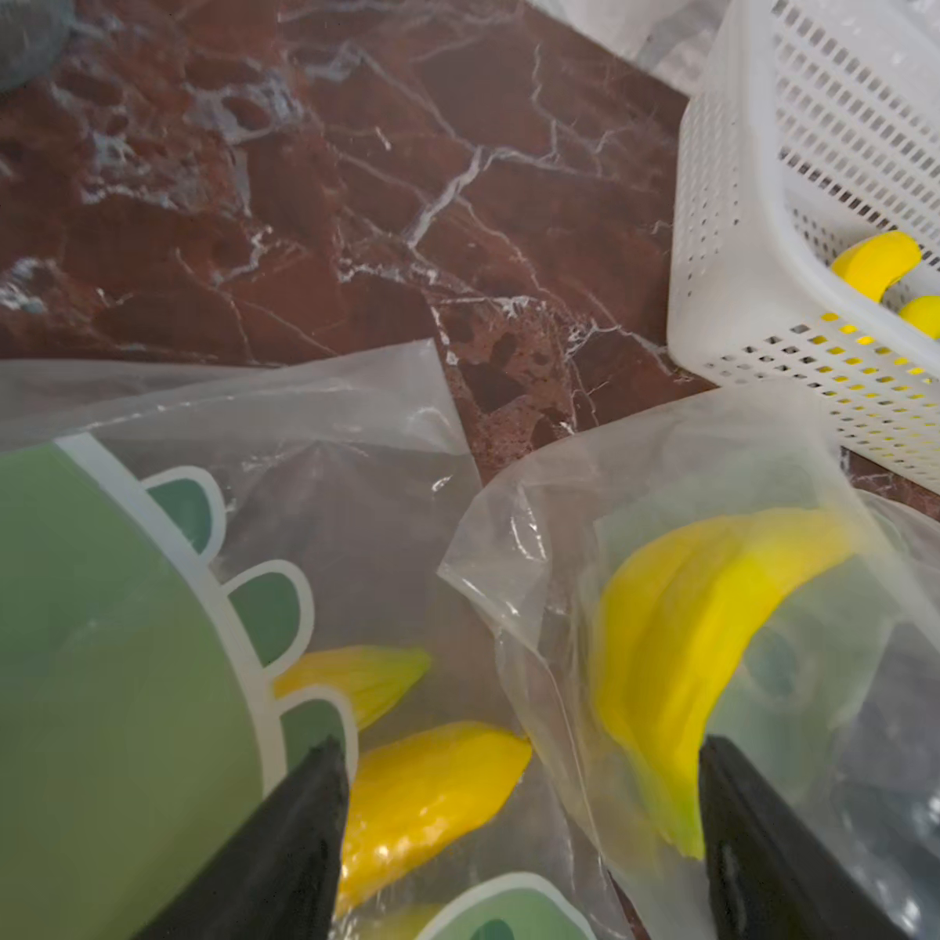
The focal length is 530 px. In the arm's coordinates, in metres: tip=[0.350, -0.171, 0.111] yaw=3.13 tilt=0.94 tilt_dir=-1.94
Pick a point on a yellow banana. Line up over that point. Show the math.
Yellow banana: at (433, 785)
Where the gripper would land: (409, 738)
Error right in the picture ≈ 0.006 m
Error up in the picture ≈ -0.012 m
Picture right, in the arm's axes = (cos(yaw), sin(yaw)) = (cos(3.13), sin(3.13)) = (-1.000, 0.012)
Picture up, in the arm's axes = (-sin(yaw), cos(yaw)) = (-0.012, -1.000)
Move = error right × picture right + error up × picture up = 0.006 × (-1.000, 0.012) + (-0.012) × (-0.012, -1.000) = (-0.006, 0.012) m
Target = tip + move = (0.350, -0.171) + (-0.006, 0.012) = (0.344, -0.159) m
Length of the move = √((-0.006)² + 0.012²) = 0.013 m
Lined up already (within 0.02 m)? 0.013 < 0.02, so yes
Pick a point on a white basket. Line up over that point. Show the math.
White basket: at (846, 139)
Where the gripper would land: (409, 738)
Error right in the picture ≈ 0.273 m
Error up in the picture ≈ 0.350 m
Picture right, in the arm's axes = (cos(yaw), sin(yaw)) = (cos(3.13), sin(3.13)) = (-1.000, 0.012)
Picture up, in the arm's axes = (-sin(yaw), cos(yaw)) = (-0.012, -1.000)
Move = error right × picture right + error up × picture up = 0.273 × (-1.000, 0.012) + 0.350 × (-0.012, -1.000) = (-0.277, -0.347) m
Target = tip + move = (0.350, -0.171) + (-0.277, -0.347) = (0.073, -0.518) m
Length of the move = √((-0.277)² + (-0.347)²) = 0.444 m
Lined up already (within 0.02 m)? 0.444 ≥ 0.02, so no
